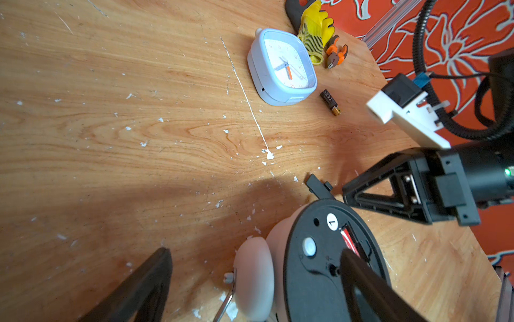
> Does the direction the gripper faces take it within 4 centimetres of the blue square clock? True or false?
False
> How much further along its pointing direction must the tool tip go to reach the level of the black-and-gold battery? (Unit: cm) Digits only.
27.4
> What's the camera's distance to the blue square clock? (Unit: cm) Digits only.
23.7
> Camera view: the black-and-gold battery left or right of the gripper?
right
